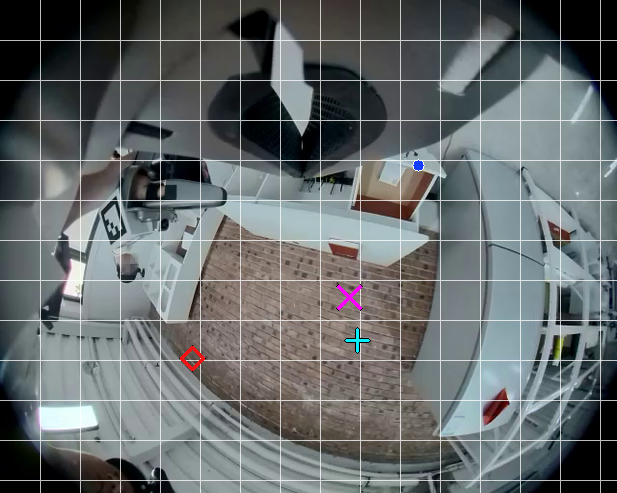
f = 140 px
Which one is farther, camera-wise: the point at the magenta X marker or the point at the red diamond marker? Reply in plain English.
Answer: The point at the red diamond marker, I'd say.
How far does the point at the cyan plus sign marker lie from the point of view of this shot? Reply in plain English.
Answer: 961 mm from the camera.
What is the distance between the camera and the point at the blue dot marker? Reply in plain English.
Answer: 395 mm from the camera.
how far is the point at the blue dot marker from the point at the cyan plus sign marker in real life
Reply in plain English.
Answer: About 1120 mm, straight-line.
